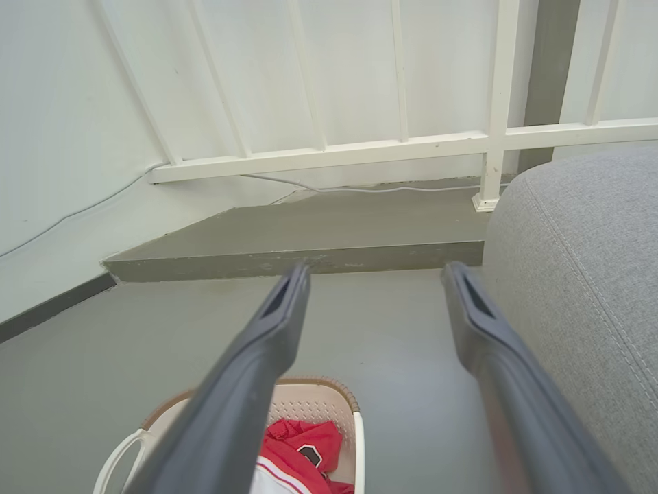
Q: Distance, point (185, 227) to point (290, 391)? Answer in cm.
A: 72.3 cm
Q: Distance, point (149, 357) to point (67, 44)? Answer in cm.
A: 68.3 cm
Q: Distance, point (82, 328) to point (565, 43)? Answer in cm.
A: 136.0 cm
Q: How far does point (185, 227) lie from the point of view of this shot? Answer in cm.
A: 103.1 cm
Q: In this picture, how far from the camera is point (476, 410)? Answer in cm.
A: 49.0 cm
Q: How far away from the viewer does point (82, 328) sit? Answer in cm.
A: 86.4 cm
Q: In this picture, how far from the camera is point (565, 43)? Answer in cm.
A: 74.0 cm
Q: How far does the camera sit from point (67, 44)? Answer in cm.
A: 73.8 cm
